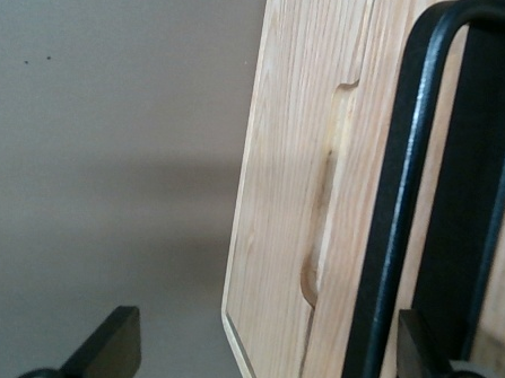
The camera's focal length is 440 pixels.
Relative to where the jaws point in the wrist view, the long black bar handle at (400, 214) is 40 mm up.
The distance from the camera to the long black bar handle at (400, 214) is 126 mm.
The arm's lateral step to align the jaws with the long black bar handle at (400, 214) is 41 mm to the right.
